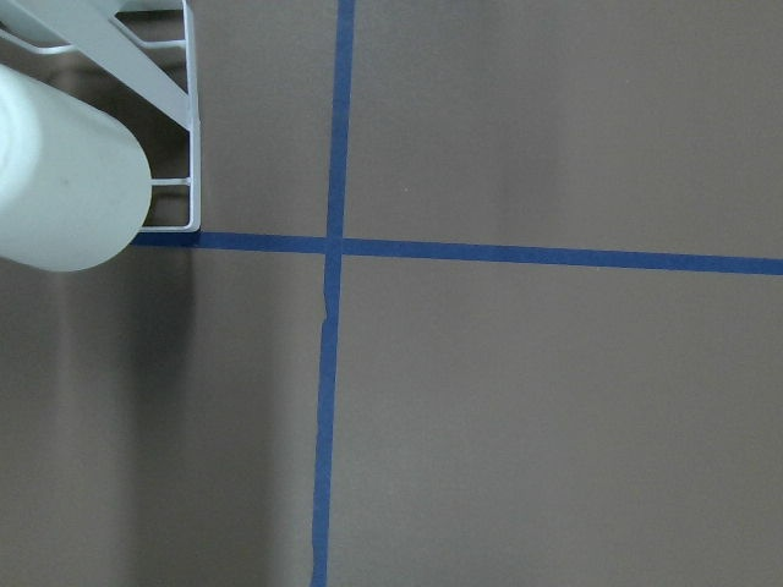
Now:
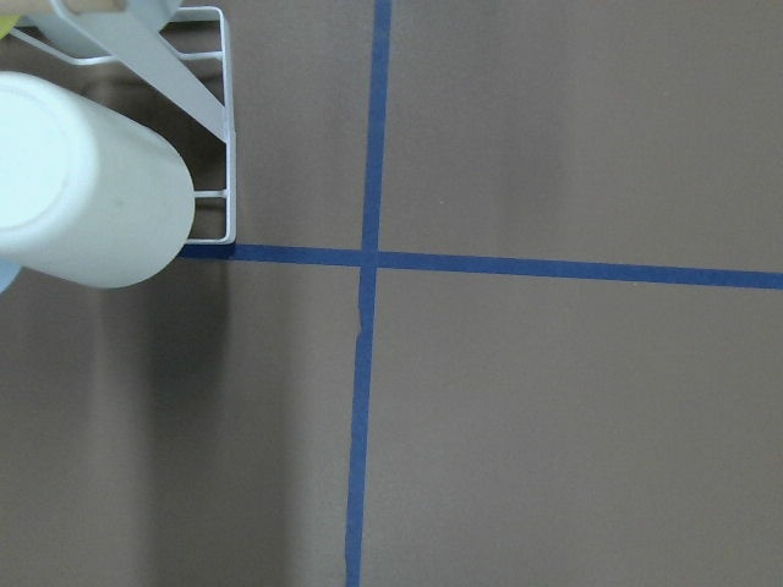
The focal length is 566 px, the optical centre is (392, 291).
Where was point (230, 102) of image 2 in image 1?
[194, 90]
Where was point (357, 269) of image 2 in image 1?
[322, 256]
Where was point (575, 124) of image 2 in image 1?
[538, 112]
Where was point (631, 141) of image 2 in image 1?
[593, 129]
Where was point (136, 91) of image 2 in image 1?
[98, 80]
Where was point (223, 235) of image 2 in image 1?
[186, 223]
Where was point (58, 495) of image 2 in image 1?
[23, 485]
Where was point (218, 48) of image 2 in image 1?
[181, 36]
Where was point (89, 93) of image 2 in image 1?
[53, 82]
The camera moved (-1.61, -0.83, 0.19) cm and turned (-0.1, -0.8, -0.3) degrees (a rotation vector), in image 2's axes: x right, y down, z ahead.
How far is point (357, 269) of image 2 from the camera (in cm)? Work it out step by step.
Match in image 1: (322, 256)
Lens distortion: small
Corrected for the turn = (322, 256) rotated by (0.1, 0.8, 0.3) degrees = (330, 255)
Shift in x = 330 − 357 = -27 px
Pixels from centre = 330 − 392 = -62 px
Depth = (focal length × move right − pixels from centre × move ahead) / shift = (566 × (-1.61) − (-62) × 0.19) / (-27) = (-911.26 − (-11.78)) / (-27) = -899.48 / (-27) = 33.3 cm
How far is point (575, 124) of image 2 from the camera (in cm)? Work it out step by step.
Match in image 1: (538, 112)
Lens distortion: small
Corrected for the turn = (538, 112) rotated by (0.1, 0.8, 0.3) degrees = (547, 111)
Shift in x = 547 − 575 = -28 px
Pixels from centre = 547 − 392 = 155 px
Depth = (focal length × move right − pixels from centre × move ahead) / shift = (566 × (-1.61) − 155 × 0.19) / (-28) = (-911.26 − 29.45) / (-28) = -940.71 / (-28) = 33.6 cm
